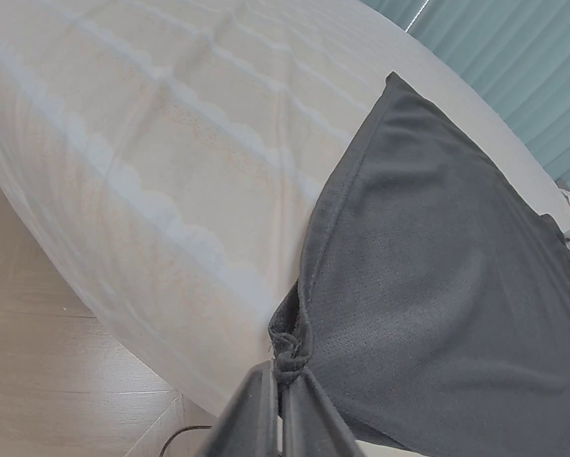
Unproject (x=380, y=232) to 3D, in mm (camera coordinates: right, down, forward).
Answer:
(61, 2, 160)

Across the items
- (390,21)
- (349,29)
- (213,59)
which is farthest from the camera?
(390,21)

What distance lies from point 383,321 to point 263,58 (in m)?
0.249

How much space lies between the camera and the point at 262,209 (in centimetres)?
13.9

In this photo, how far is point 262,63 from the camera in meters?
0.222

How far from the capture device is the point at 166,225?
0.119 metres

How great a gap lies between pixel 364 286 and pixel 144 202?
12.4cm

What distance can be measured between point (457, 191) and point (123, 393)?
0.586m

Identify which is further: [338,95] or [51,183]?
[338,95]

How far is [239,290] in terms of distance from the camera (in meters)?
0.117

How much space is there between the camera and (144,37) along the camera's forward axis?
0.176 metres

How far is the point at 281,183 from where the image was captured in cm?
15.3

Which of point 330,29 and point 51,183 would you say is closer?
point 51,183

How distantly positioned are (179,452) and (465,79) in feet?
6.349

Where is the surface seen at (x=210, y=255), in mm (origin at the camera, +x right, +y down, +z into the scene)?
(-35, 13, 120)

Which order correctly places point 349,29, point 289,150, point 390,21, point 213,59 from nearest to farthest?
point 289,150
point 213,59
point 349,29
point 390,21

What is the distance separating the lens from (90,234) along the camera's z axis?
123 mm

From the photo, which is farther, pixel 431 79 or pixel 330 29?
pixel 431 79

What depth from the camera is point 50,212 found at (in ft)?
0.467

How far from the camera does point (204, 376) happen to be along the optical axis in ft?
0.435

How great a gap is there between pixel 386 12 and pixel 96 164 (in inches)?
69.24

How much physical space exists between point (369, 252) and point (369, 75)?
30.4cm

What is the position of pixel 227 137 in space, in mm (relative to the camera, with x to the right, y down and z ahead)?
(-35, -57, 155)
